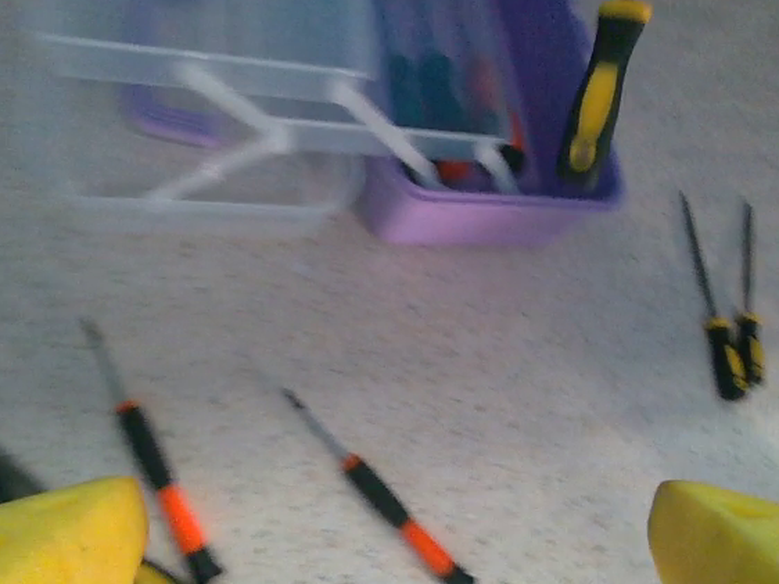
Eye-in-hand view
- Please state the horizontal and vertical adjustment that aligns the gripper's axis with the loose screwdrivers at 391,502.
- 2 mm to the left, 146 mm down
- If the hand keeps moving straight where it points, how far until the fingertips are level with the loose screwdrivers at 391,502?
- 140 mm
